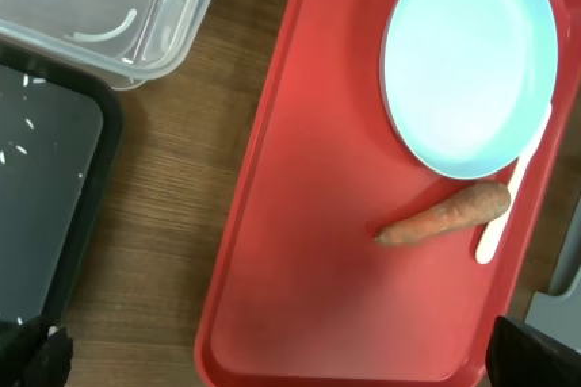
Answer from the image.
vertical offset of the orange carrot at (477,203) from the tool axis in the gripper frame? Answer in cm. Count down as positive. 9.9
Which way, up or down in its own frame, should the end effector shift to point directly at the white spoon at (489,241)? down
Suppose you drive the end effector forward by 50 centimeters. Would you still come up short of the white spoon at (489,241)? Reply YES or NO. NO
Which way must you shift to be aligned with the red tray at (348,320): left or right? right
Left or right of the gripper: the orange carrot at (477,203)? right
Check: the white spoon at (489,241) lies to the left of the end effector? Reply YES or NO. NO
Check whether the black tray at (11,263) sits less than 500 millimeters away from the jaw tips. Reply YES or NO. YES
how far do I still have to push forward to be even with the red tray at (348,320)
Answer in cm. 20.5
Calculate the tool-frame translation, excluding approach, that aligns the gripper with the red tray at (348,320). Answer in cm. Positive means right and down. [5.8, 18.8]
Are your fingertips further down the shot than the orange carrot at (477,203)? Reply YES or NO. YES
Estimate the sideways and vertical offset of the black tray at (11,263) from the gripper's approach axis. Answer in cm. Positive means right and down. [-15.7, 8.3]
